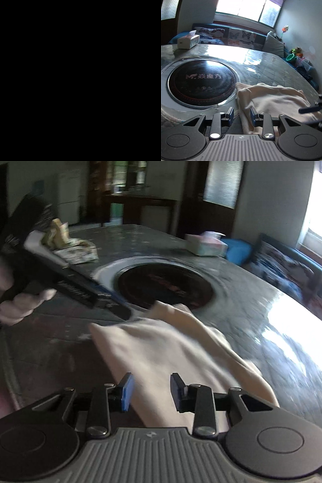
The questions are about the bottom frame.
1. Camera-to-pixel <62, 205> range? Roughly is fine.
About 2.91 m.
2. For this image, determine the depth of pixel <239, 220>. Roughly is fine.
About 1.74 m.
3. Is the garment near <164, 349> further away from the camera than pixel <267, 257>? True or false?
False.
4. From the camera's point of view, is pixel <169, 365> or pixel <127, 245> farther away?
Pixel <127, 245>.
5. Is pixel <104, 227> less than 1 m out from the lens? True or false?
True.
